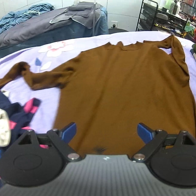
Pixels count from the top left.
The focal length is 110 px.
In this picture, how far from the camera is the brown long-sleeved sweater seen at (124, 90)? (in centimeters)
around 29.2 centimeters
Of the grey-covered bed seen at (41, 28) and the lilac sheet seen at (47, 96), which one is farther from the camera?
the grey-covered bed
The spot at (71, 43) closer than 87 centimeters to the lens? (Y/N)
Y
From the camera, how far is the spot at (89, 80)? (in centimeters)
around 31.9 centimeters
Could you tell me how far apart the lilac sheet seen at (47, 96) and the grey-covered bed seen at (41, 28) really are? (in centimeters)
around 72.2 centimeters
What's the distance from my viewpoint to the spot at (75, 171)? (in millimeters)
around 50 millimeters
